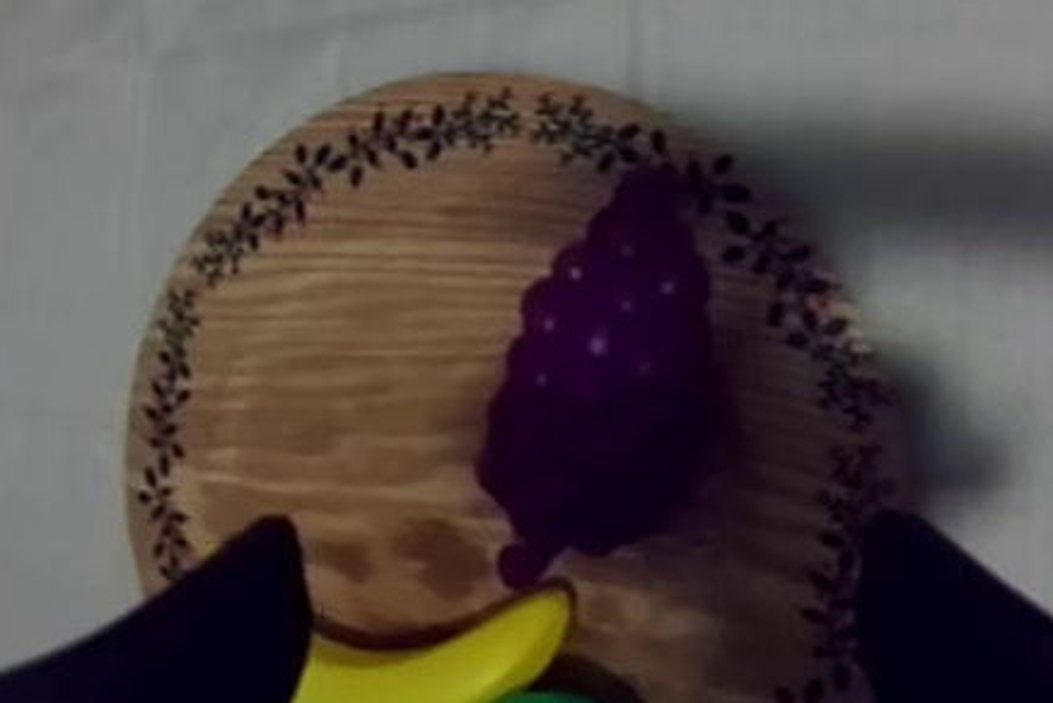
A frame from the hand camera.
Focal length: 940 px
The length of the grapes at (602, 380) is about 113 millimeters.
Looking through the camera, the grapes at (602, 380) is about 257 millimeters away.
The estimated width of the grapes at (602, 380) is 64 millimeters.
